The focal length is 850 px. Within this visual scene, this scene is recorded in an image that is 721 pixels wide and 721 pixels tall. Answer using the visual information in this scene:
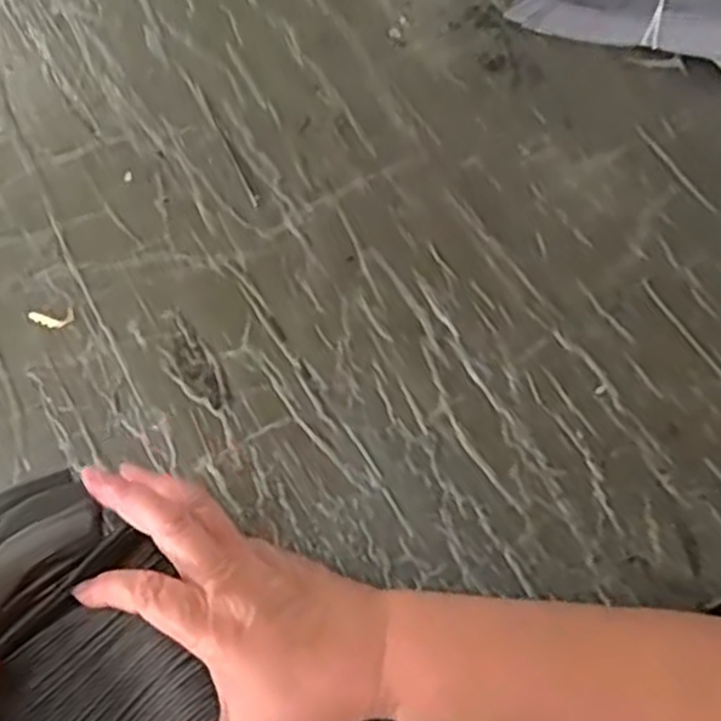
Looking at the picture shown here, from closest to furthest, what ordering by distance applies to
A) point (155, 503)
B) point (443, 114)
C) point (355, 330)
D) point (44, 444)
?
point (155, 503), point (44, 444), point (355, 330), point (443, 114)

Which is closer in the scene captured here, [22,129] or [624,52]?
[22,129]

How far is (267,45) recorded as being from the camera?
58.8 centimetres

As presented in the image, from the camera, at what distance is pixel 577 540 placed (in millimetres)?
469

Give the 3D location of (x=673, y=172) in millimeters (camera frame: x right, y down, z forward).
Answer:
(188, -118, 571)

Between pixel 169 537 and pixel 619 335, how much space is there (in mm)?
287

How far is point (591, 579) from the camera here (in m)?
0.462

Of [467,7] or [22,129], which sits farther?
[467,7]

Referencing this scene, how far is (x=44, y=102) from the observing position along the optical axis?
1.800ft

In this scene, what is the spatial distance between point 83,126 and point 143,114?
4.2 centimetres

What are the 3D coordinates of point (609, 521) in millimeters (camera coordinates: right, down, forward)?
(125, 83, 476)

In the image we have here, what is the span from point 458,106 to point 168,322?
0.247 m

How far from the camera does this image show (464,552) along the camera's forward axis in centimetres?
46.1

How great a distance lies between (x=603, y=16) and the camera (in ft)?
1.926

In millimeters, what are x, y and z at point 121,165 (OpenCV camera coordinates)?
(-158, -128, 536)

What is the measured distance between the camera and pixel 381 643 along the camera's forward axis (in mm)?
387

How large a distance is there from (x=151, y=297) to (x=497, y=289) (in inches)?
8.12

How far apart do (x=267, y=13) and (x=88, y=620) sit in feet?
1.412

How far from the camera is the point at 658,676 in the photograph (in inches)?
15.49

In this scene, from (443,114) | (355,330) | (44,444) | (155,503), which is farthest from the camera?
(443,114)

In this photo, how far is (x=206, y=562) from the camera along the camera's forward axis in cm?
38.3

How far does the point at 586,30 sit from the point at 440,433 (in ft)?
0.993

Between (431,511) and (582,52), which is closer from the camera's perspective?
(431,511)
